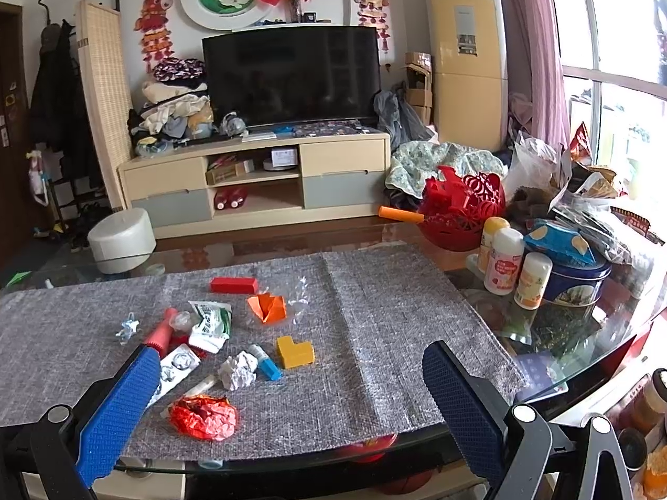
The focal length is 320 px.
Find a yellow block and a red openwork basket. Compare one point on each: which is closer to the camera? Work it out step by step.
Yellow block: pixel (294, 351), depth: about 38.6 cm
Red openwork basket: pixel (463, 212), depth: about 53.7 cm
Comparison: 38.6 < 53.7
Closer: yellow block
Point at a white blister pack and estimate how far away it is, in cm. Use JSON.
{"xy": [175, 369], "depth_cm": 37.1}
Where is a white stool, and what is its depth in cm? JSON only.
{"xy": [122, 240], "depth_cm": 130.4}
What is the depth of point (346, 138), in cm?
156.4
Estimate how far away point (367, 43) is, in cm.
167.1
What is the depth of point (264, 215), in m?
1.75
